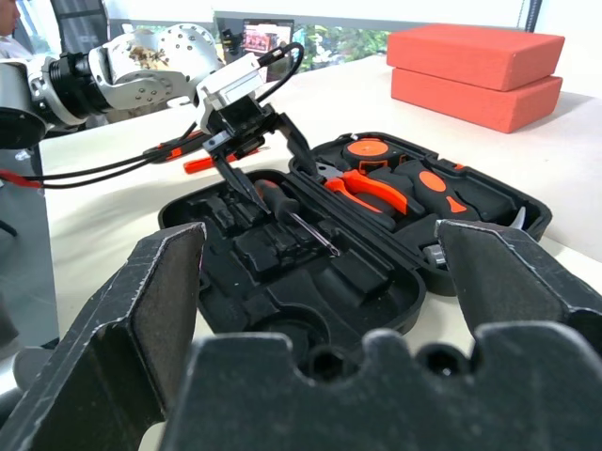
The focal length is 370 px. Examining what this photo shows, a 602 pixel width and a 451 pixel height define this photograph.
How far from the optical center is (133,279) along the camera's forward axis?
0.065 metres

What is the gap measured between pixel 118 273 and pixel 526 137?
1.767 ft

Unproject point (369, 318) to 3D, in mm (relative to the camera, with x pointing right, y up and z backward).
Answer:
(49, -63, -247)

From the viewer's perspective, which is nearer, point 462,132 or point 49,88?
point 49,88

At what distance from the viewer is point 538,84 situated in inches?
19.55

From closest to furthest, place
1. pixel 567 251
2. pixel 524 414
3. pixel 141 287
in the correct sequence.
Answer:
pixel 524 414
pixel 141 287
pixel 567 251

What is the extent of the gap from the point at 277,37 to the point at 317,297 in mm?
937

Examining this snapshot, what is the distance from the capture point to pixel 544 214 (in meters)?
0.289

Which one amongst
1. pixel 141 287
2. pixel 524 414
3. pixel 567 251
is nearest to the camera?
pixel 524 414

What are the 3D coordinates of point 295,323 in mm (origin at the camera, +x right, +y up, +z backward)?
(1, -66, -244)

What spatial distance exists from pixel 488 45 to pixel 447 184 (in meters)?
0.266

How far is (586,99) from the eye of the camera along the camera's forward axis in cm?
56.4

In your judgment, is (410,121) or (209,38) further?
(410,121)

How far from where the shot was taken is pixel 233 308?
25.6 cm

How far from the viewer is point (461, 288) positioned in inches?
3.60

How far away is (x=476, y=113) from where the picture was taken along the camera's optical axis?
0.515 m

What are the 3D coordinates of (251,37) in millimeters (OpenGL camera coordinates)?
(-123, 529, -1064)

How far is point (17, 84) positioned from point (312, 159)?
0.906 feet

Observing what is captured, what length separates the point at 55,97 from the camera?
33.5 cm

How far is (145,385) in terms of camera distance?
0.208 feet

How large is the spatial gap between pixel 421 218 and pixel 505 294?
0.258m

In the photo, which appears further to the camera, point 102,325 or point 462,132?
point 462,132

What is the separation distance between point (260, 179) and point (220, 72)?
0.117m
